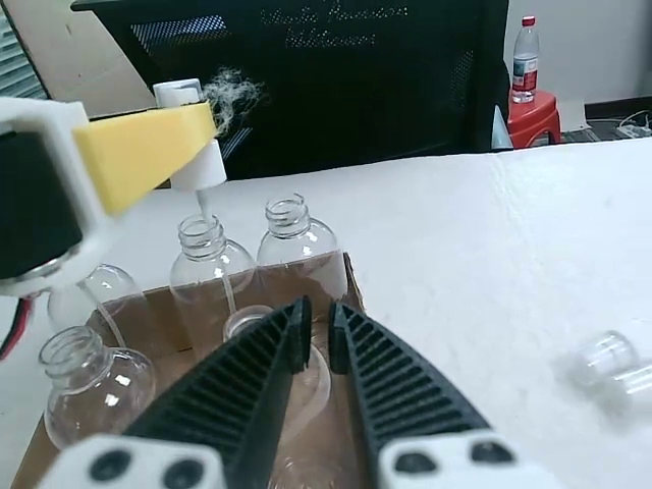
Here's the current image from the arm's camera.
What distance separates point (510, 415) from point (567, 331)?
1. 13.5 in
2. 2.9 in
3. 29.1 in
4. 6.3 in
2. 2.9 in
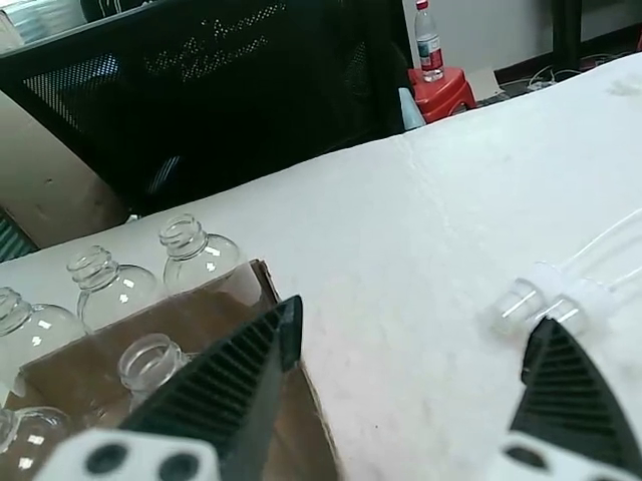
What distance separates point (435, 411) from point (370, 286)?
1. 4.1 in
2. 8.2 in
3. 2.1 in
1. 4.1 in
